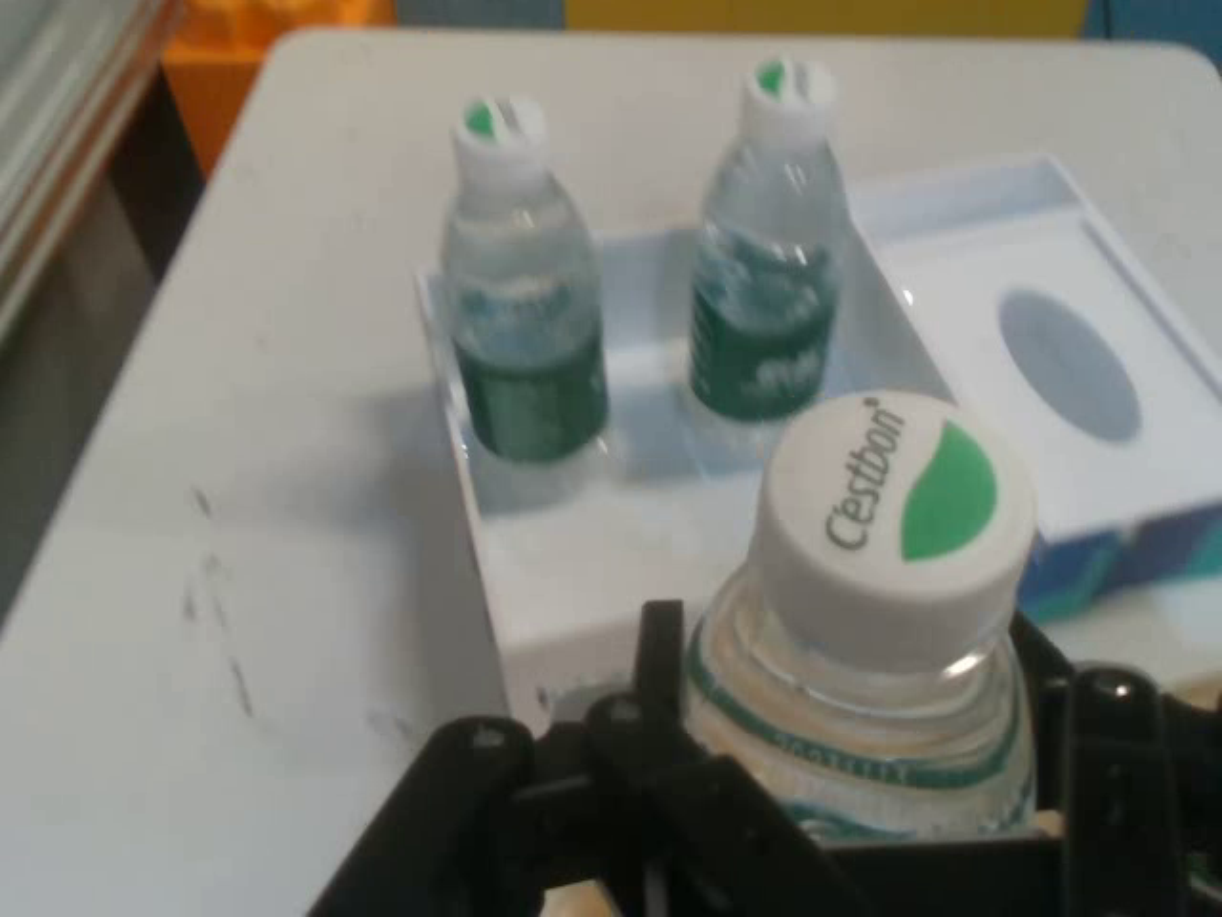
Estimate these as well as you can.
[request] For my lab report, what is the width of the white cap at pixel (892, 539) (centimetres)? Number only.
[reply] 3.2
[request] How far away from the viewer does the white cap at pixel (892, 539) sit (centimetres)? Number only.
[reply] 13.8
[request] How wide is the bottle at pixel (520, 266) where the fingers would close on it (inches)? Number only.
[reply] 2.2
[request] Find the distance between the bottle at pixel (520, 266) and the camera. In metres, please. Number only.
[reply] 0.399
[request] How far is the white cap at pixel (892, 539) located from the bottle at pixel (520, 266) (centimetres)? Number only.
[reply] 28.0
